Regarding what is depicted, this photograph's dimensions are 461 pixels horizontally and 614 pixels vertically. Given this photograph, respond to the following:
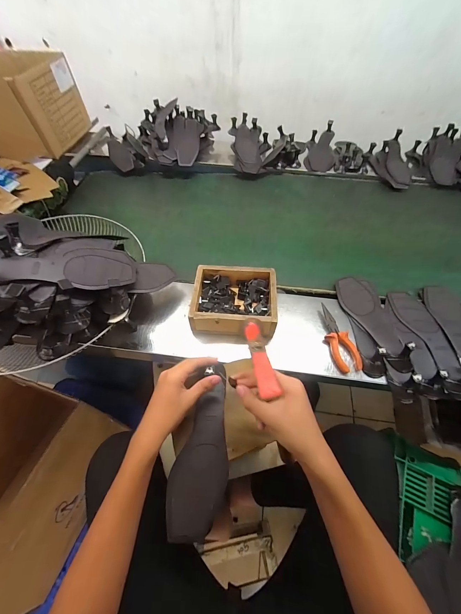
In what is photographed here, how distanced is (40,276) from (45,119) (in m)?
0.793

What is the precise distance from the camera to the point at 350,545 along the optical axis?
297mm

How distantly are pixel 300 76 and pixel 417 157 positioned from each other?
927 millimetres

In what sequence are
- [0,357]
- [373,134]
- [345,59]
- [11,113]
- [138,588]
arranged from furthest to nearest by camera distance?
1. [373,134]
2. [345,59]
3. [11,113]
4. [0,357]
5. [138,588]

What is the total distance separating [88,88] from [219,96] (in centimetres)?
83.2

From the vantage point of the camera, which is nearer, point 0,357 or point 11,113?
point 0,357

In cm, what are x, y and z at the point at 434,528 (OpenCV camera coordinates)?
(44.0, 47.9, 54.4)

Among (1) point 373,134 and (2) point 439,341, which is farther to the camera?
(1) point 373,134

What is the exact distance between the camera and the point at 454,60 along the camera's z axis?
4.523 feet

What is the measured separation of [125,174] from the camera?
39.58 inches

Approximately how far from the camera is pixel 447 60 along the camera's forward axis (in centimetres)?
138.4

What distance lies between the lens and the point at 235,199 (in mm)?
876

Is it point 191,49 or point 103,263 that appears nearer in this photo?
point 103,263

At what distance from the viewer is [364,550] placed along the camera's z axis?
0.290m

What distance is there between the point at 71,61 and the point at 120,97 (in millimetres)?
280

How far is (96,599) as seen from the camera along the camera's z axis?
292mm

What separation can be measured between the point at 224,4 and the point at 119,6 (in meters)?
0.587

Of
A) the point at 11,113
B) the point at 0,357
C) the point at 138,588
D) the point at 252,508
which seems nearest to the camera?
the point at 138,588

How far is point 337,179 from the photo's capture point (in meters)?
0.935

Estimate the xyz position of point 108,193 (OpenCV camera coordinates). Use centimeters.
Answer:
(-46.7, -43.4, 97.2)

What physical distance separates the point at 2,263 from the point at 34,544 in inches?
25.14

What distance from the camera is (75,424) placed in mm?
598

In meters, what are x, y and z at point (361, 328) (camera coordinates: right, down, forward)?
(0.284, 0.048, 0.550)
